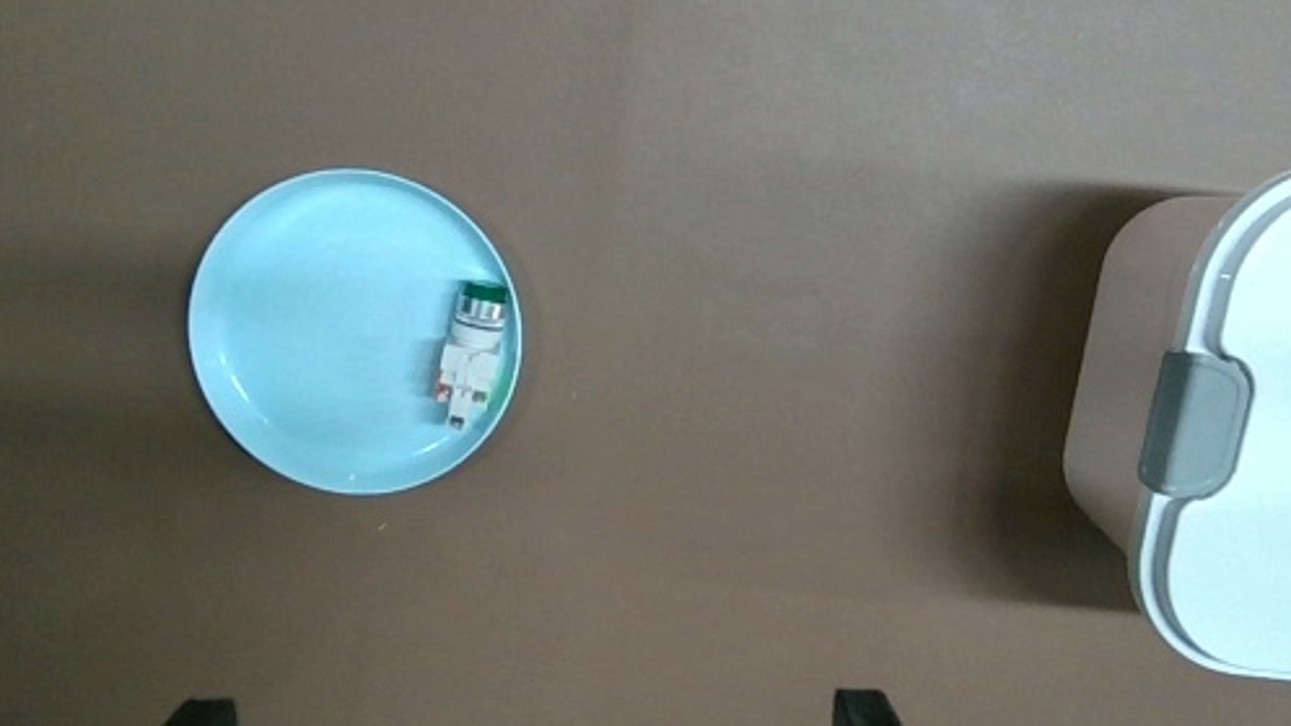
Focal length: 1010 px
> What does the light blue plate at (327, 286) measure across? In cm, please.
18.5 cm
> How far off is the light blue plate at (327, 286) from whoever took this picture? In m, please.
0.568 m
